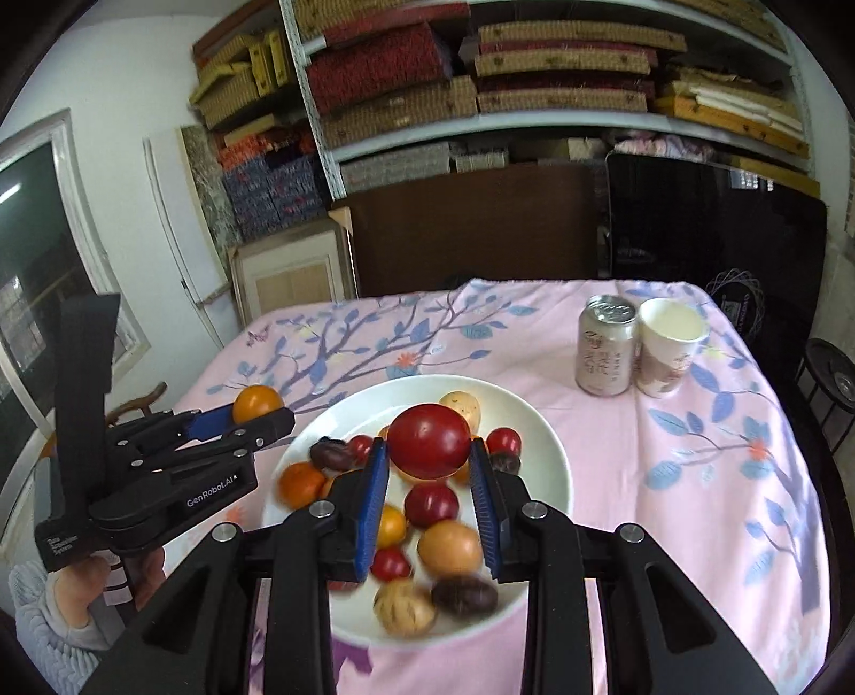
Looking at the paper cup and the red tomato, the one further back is the paper cup.
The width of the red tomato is 3.1 cm.
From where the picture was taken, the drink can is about 27.1 cm away.
